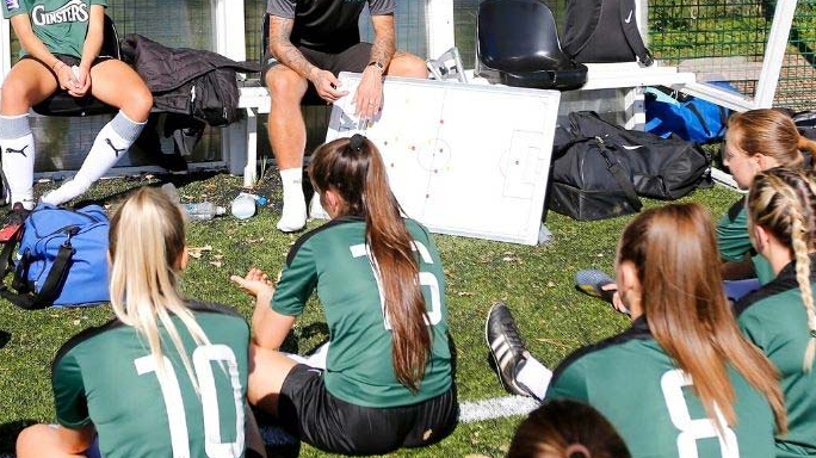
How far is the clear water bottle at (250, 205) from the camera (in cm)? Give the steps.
Edges: (233, 217), (257, 194)
True size: about 17.3 cm
Size in pixels = sqrt((257 - 233)^2 + (217 - 194)^2) = 33 px
Focal length: about 1160 px
Depth = focal length * true size / size in pixels = 1160 * 17.3 / 33 = 608.1 cm
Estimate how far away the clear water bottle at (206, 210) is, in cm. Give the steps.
Edges: (184, 212), (225, 210)
True size: about 21.5 cm
Size in pixels = sqrt((225 - 184)^2 + (212 - 210)^2) = 41 px
Depth = focal length * true size / size in pixels = 1160 * 21.5 / 41 = 608.3 cm
